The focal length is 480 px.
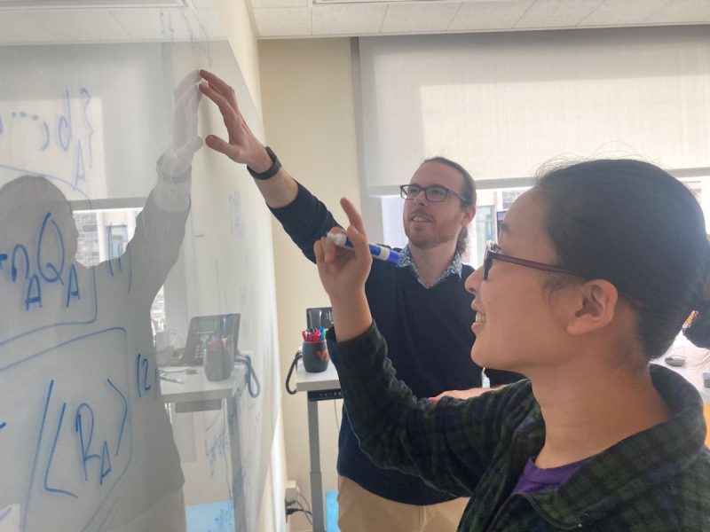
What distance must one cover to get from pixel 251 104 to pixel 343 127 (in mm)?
1140

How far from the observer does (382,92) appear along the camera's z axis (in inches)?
106

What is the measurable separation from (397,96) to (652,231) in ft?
7.57

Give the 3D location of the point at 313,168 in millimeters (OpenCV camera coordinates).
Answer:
(-233, -553, 2721)

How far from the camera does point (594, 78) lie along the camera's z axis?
278 centimetres

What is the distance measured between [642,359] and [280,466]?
6.39ft

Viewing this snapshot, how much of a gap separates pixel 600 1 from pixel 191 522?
8.99 ft

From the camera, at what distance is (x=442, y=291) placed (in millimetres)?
1393

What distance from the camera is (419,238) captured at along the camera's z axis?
1.43m

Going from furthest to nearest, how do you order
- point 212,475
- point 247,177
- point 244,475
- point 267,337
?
1. point 267,337
2. point 247,177
3. point 244,475
4. point 212,475

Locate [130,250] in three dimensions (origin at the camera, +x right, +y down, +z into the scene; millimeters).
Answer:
(-246, -17, 528)

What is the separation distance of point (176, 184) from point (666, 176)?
0.67 metres

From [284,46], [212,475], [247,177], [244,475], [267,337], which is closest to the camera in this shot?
[212,475]

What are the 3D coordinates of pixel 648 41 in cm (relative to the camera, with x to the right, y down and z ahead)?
(169, -130, 278)

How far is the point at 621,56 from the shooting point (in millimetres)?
2779

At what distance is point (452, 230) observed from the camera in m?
1.47

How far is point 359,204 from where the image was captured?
2.76m

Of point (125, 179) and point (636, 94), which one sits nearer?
point (125, 179)

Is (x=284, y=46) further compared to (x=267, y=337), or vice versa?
(x=284, y=46)

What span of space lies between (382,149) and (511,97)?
31.7 inches

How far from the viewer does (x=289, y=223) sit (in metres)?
1.17

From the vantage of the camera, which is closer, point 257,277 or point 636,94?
point 257,277

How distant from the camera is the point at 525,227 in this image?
702 millimetres
